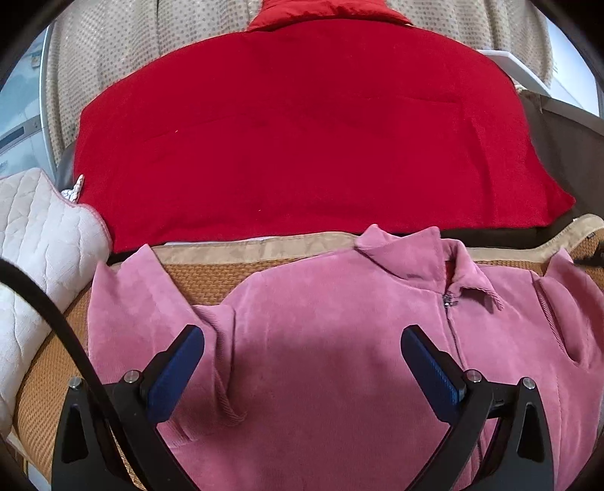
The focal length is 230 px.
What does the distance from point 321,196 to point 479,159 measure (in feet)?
0.91

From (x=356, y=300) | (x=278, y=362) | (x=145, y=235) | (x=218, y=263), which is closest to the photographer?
(x=278, y=362)

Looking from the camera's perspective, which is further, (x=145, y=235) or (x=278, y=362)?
(x=145, y=235)

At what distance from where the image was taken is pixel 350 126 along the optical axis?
12.24 inches

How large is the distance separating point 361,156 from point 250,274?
23.0cm

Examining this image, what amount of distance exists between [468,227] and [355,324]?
23.9 cm

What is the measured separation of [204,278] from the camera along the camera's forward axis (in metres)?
0.25

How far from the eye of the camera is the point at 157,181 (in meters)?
0.34

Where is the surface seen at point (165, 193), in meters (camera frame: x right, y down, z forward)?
(-0.231, -0.111, 0.333)

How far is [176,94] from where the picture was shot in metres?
0.33

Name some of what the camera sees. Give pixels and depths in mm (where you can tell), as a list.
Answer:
- red blanket (302,132): 321 mm
- pink corduroy zip jacket (339,340): 173 mm
- red cushion (324,11)
- woven straw mat (211,275): 256 mm

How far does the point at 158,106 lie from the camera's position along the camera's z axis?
1.091 ft

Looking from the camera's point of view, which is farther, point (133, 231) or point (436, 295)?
point (133, 231)

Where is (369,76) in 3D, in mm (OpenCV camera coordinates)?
(119, -315, 293)

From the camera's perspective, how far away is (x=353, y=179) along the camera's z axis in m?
0.31

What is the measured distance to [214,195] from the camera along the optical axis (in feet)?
1.09

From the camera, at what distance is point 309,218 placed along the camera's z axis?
31.9 centimetres

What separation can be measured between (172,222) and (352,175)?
0.950 feet
